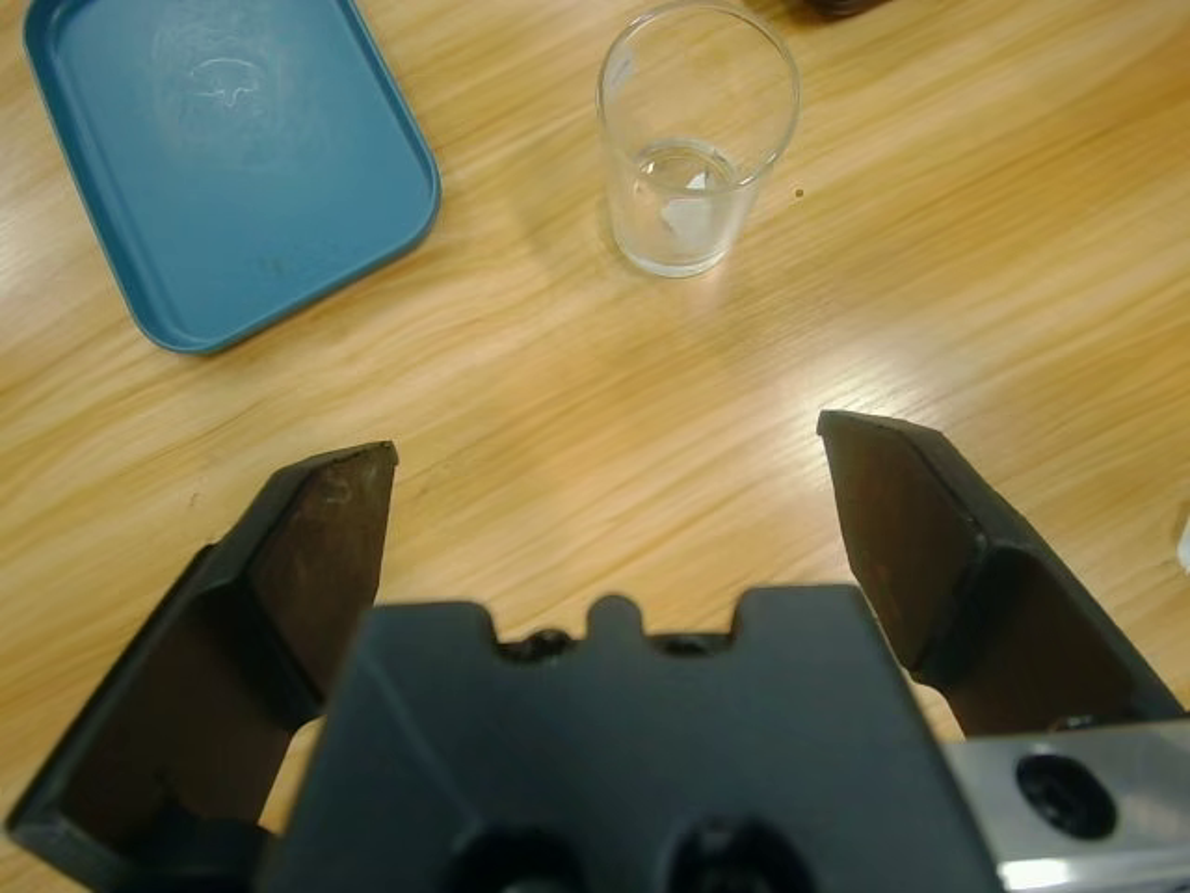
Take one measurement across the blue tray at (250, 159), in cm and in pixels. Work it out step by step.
Real span ≈ 17.7 cm
Opposite edges: (82, 193), (384, 64)
Span in the image = √((384 − 82)² + (193 − 64)²) = 328 px
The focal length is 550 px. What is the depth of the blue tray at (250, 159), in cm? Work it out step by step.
Depth = focal length × real span ÷ span in the image = 550 × 17.7 ÷ 328 = 29.7 cm
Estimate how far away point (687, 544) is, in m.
0.274
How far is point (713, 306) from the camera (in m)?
0.276
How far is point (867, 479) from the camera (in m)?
0.100
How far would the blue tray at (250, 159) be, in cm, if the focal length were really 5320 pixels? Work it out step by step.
Depth = focal length × real span ÷ span in the image = 5320 × 17.7 ÷ 328 = 287.1 cm
